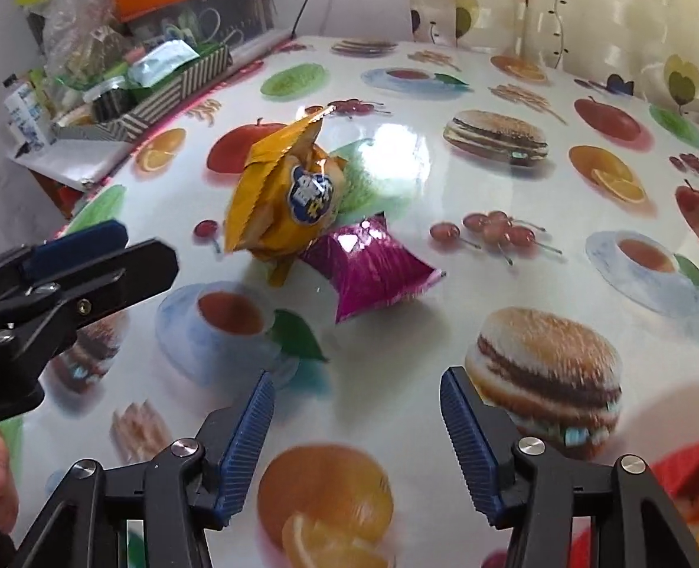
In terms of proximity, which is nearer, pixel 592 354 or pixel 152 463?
pixel 152 463

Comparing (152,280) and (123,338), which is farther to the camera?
(123,338)

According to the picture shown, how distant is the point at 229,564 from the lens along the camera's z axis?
5.24 inches

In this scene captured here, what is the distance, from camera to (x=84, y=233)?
145 millimetres

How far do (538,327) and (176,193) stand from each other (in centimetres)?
30.2

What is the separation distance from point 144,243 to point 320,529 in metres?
0.143

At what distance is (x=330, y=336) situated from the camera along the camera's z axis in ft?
0.650

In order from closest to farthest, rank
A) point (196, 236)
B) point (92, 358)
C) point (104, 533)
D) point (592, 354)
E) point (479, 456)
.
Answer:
point (104, 533)
point (479, 456)
point (592, 354)
point (92, 358)
point (196, 236)

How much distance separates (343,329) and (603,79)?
1.549 feet

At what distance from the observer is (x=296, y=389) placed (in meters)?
0.183

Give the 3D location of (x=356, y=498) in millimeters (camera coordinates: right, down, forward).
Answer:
(3, 100, 148)

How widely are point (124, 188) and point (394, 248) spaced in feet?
0.980

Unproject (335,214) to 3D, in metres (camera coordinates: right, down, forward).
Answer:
(-0.009, -0.041, 0.211)

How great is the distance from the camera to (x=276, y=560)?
0.134m

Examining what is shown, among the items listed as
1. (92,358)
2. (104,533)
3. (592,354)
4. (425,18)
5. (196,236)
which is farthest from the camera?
(425,18)

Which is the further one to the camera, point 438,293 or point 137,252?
point 438,293

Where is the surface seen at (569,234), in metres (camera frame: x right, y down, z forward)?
(0.150, -0.034, 0.214)

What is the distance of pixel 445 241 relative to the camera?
0.224 m

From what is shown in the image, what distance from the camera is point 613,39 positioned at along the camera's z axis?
0.290 metres

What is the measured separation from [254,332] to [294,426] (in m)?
0.062

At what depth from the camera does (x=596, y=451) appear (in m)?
0.138

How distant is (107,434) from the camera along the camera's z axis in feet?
0.580

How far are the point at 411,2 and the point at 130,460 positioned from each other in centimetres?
65.7
